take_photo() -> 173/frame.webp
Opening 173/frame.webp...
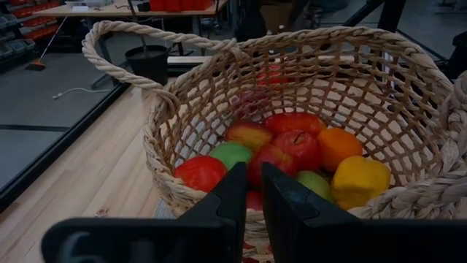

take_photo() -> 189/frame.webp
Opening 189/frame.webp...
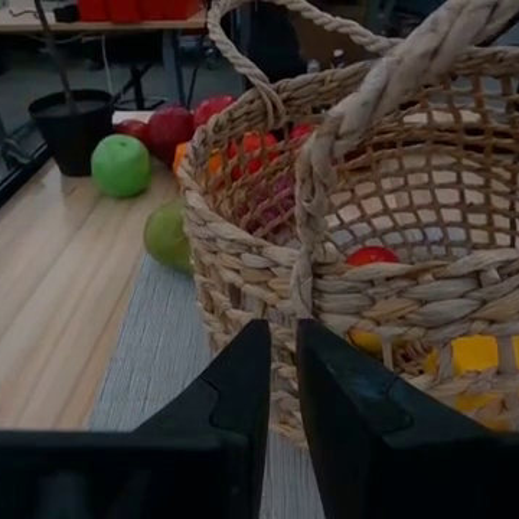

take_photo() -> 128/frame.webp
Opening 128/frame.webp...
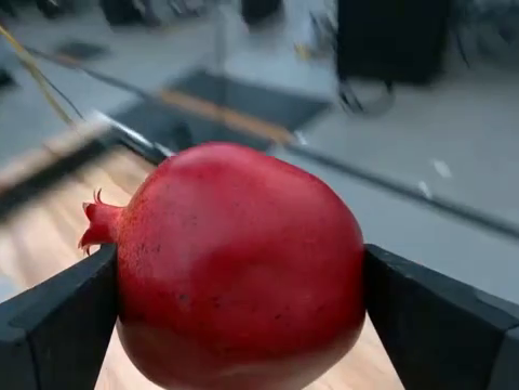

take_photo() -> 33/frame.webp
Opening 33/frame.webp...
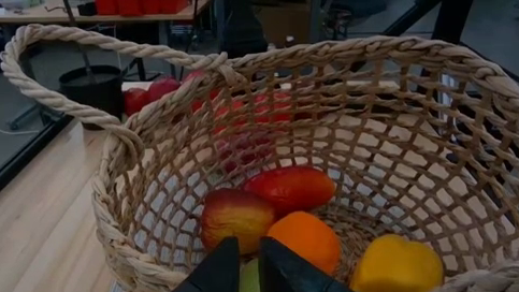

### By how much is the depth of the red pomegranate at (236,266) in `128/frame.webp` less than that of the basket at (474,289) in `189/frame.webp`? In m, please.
0.088 m

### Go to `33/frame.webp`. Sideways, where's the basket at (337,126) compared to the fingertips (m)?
Right 0.103 m

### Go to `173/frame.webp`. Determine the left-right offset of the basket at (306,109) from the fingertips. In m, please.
Right 0.105 m

